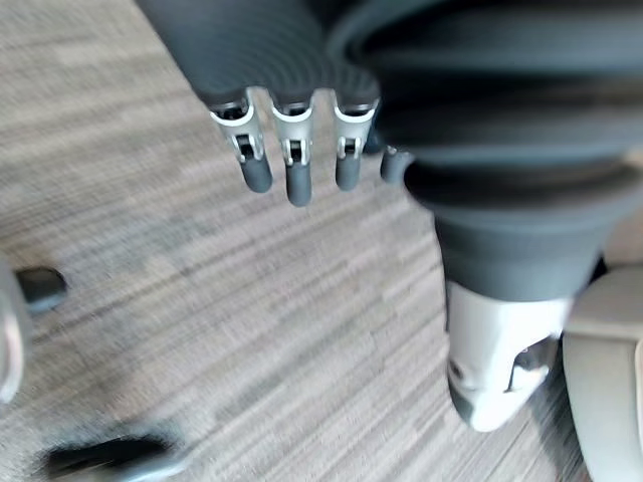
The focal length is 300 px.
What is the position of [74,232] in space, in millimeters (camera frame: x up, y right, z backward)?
(26, -384, -456)

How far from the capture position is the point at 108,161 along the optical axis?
483 millimetres

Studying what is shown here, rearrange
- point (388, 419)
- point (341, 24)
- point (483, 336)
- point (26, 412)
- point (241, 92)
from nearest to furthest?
point (341, 24) → point (241, 92) → point (483, 336) → point (26, 412) → point (388, 419)

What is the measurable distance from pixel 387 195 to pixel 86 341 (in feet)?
2.128

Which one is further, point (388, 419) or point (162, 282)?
point (388, 419)

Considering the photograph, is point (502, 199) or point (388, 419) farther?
point (388, 419)

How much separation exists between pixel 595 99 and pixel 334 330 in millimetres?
644

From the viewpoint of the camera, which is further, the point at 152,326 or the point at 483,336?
the point at 152,326

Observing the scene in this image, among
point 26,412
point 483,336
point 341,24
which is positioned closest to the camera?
point 341,24

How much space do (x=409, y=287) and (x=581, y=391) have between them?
502 mm

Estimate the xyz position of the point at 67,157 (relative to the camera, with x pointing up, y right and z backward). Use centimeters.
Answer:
(14.0, -39.8, -46.0)

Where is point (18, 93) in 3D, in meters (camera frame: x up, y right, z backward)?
(0.228, -0.458, -0.438)

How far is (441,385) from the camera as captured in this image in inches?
31.36

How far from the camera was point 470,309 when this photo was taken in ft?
0.383

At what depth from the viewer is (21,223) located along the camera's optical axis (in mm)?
427

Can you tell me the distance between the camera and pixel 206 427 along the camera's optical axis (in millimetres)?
522

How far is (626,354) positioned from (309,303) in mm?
716

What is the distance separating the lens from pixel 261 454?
1.848 ft

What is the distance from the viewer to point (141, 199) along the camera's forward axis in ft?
1.642

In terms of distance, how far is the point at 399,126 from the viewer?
6.0cm

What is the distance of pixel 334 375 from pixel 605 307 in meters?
0.698

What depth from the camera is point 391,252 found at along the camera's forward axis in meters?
0.751

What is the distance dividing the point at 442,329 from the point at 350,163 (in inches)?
30.42
